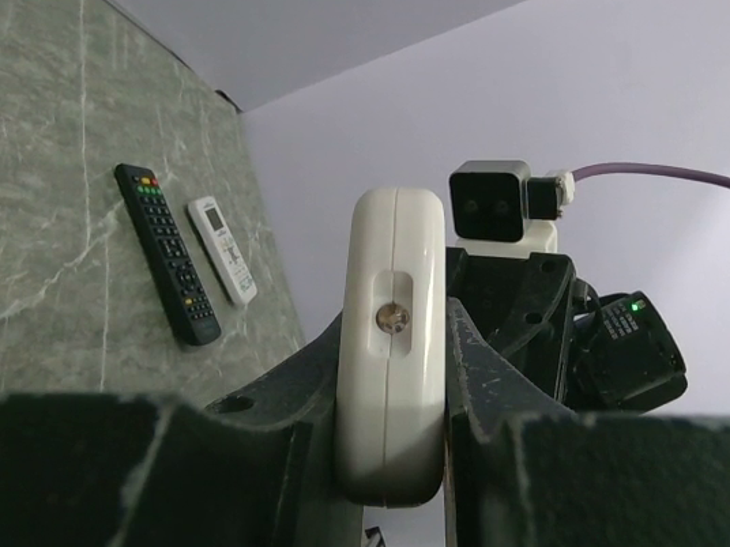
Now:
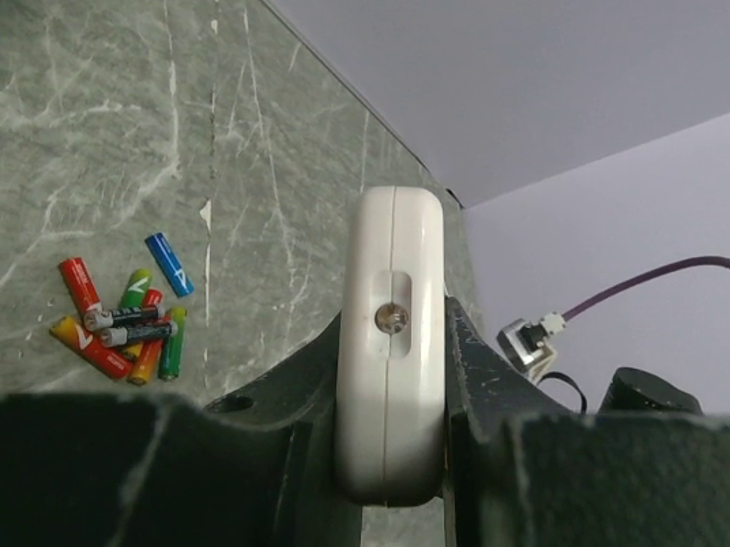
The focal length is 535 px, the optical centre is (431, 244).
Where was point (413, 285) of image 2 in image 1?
moved
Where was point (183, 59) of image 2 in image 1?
out of view
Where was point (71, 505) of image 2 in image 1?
on the gripper
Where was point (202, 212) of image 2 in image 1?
out of view
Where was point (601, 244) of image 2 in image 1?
[394, 147]
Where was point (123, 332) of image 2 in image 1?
out of view
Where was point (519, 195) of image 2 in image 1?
[304, 95]
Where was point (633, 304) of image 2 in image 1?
hidden
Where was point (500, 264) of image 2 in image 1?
[289, 174]
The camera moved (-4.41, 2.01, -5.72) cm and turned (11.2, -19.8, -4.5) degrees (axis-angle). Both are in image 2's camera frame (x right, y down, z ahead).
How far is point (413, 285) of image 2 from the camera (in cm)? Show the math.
Match in image 1: it moved, so can't triangulate
Depth by eye: about 8.7 cm
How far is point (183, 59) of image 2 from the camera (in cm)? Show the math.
Match in image 1: out of view, so can't triangulate
Depth by eye: about 42.2 cm
